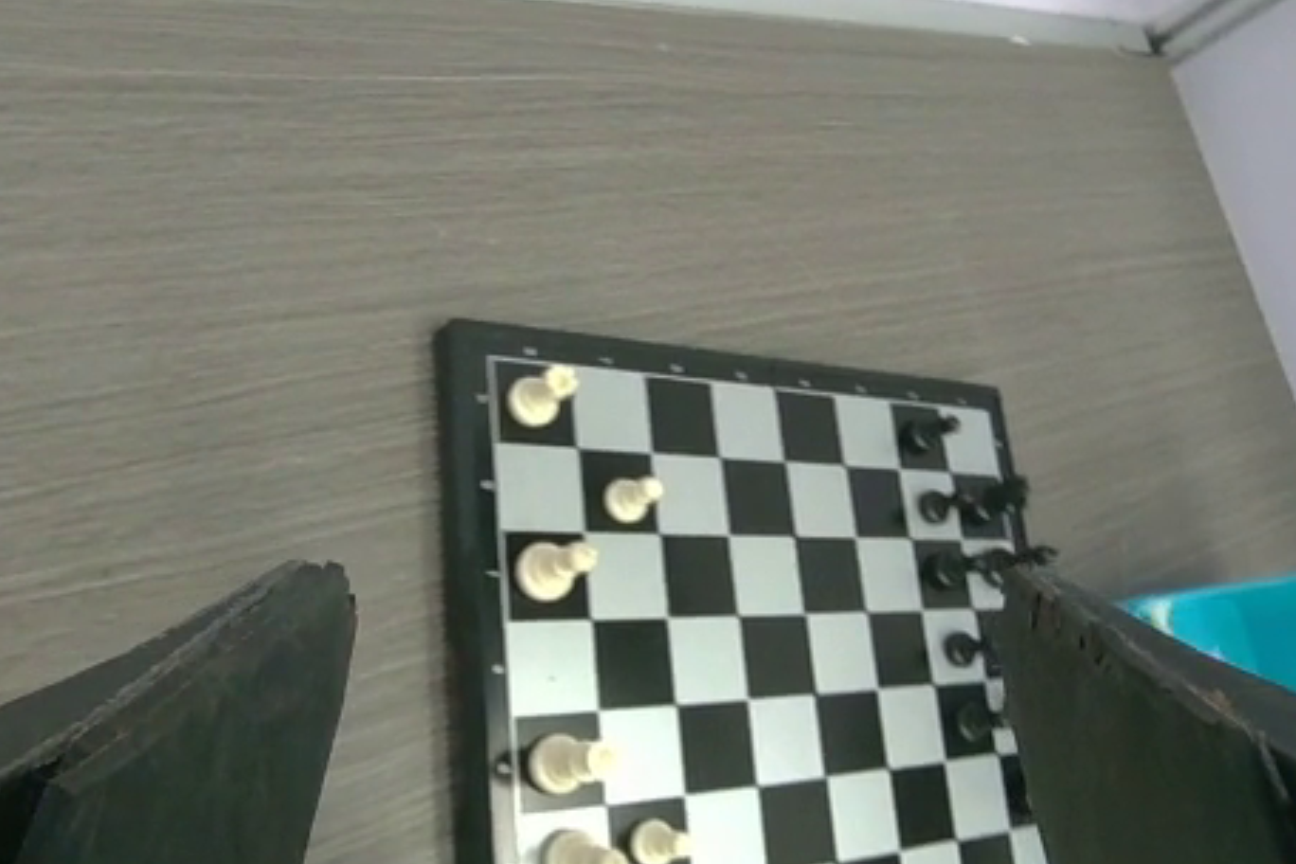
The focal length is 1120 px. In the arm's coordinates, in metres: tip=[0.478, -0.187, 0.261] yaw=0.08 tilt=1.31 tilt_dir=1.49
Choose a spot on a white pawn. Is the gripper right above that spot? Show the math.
White pawn: pixel (547, 567)
Going straight down, the gripper lands at: (267, 767)
Offset right in the picture ≈ 0.076 m
Offset up in the picture ≈ 0.067 m
Picture right, in the arm's axes = (cos(yaw), sin(yaw)) = (cos(0.08), sin(0.08)) = (0.997, 0.080)
Picture up, in the arm's axes = (-sin(yaw), cos(yaw)) = (-0.080, 0.997)
Move = offset right × picture right + offset up × picture up = 0.076 × (0.997, 0.080) + 0.067 × (-0.080, 0.997) = (0.070, 0.073) m
Target = tip + move = (0.478, -0.187) + (0.070, 0.073) = (0.548, -0.114) m
Length of the move = √(0.070² + 0.073²) = 0.101 m
Lined up (within 0.02 m)? 0.101 ≥ 0.02, so no
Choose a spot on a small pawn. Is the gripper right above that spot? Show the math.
Small pawn: pixel (561, 765)
Going straight down, the gripper lands at: (267, 767)
Offset right in the picture ≈ 0.086 m
Offset up in the picture ≈ 0.003 m
Picture right, in the arm's axes = (cos(yaw), sin(yaw)) = (cos(0.08), sin(0.08)) = (0.997, 0.080)
Picture up, in the arm's axes = (-sin(yaw), cos(yaw)) = (-0.080, 0.997)
Move = offset right × picture right + offset up × picture up = 0.086 × (0.997, 0.080) + 0.003 × (-0.080, 0.997) = (0.086, 0.010) m
Target = tip + move = (0.478, -0.187) + (0.086, 0.010) = (0.564, -0.177) m
Length of the move = √(0.086² + 0.010²) = 0.087 m
Lined up (within 0.02 m)? 0.087 ≥ 0.02, so no
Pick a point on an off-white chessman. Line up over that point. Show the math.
Off-white chessman: pixel (535, 396)
Going straight down, the gripper lands at: (267, 767)
Offset right in the picture ≈ 0.067 m
Offset up in the picture ≈ 0.128 m
Picture right, in the arm's axes = (cos(yaw), sin(yaw)) = (cos(0.08), sin(0.08)) = (0.997, 0.080)
Picture up, in the arm's axes = (-sin(yaw), cos(yaw)) = (-0.080, 0.997)
Move = offset right × picture right + offset up × picture up = 0.067 × (0.997, 0.080) + 0.128 × (-0.080, 0.997) = (0.057, 0.133) m
Target = tip + move = (0.478, -0.187) + (0.057, 0.133) = (0.535, -0.054) m
Length of the move = √(0.057² + 0.133²) = 0.145 m
Lined up already (within 0.02 m)? 0.145 ≥ 0.02, so no
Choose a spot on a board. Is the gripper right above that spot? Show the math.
Board: pixel (748, 643)
Going straight down, the gripper lands at: (267, 767)
Offset right in the picture ≈ 0.167 m
Offset up in the picture ≈ 0.055 m
Picture right, in the arm's axes = (cos(yaw), sin(yaw)) = (cos(0.08), sin(0.08)) = (0.997, 0.080)
Picture up, in the arm's axes = (-sin(yaw), cos(yaw)) = (-0.080, 0.997)
Move = offset right × picture right + offset up × picture up = 0.167 × (0.997, 0.080) + 0.055 × (-0.080, 0.997) = (0.162, 0.068) m
Target = tip + move = (0.478, -0.187) + (0.162, 0.068) = (0.640, -0.119) m
Length of the move = √(0.162² + 0.068²) = 0.176 m
Lined up (within 0.02 m)? 0.176 ≥ 0.02, so no
